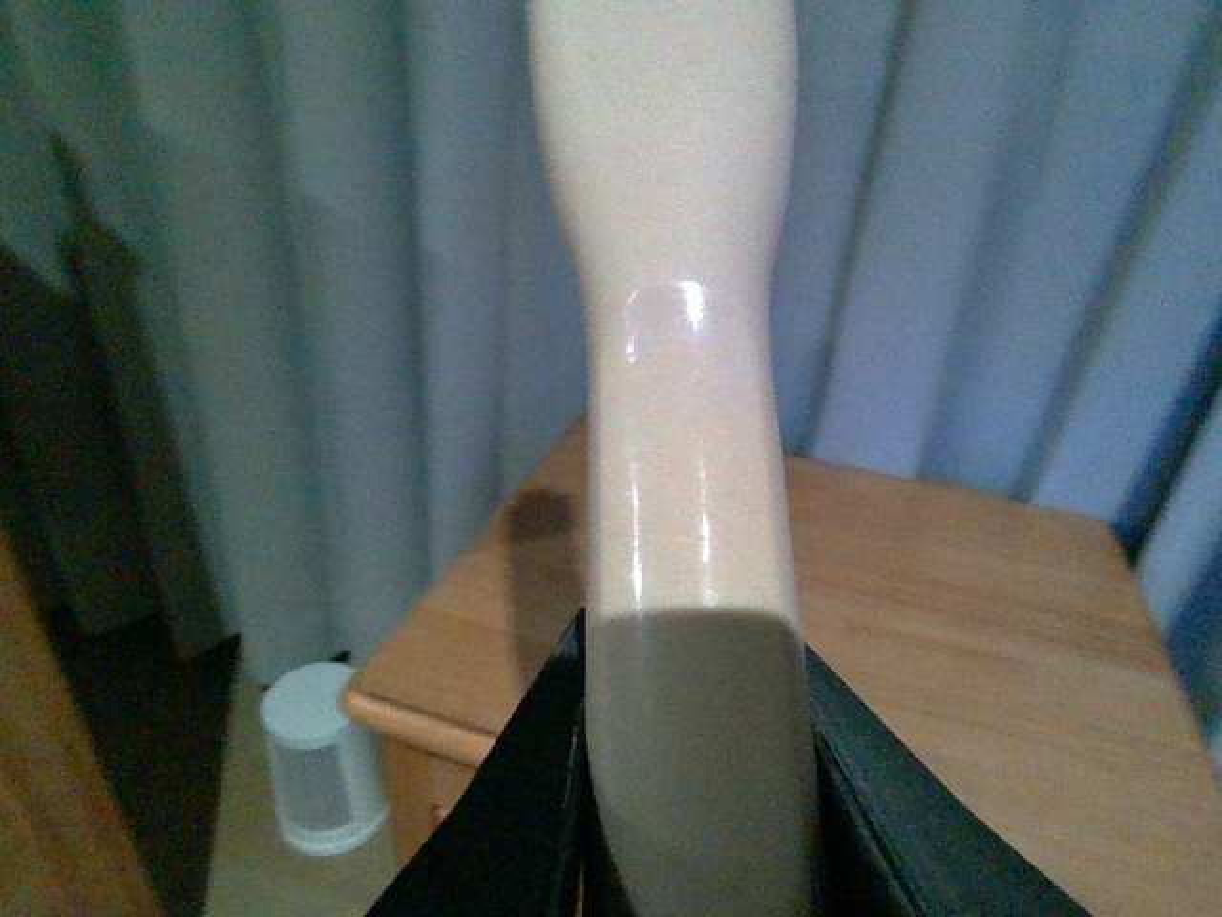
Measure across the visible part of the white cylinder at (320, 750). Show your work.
Actual size ~ 19.5 cm
Edges: (305, 667), (339, 853)
Size in pixels = sqrt((339 - 305)**2 + (853 - 667)**2) = 189 px
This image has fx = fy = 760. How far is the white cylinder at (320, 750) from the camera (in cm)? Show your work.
Distance from the camera = focal length * actual size / size in pixels = 760 * 19.5 / 189 = 78.4 cm
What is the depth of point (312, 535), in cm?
86.1
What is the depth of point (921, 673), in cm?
46.9
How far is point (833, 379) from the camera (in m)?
0.620
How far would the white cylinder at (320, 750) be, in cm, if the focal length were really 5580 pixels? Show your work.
Distance from the camera = focal length * actual size / size in pixels = 5580 * 19.5 / 189 = 575.7 cm
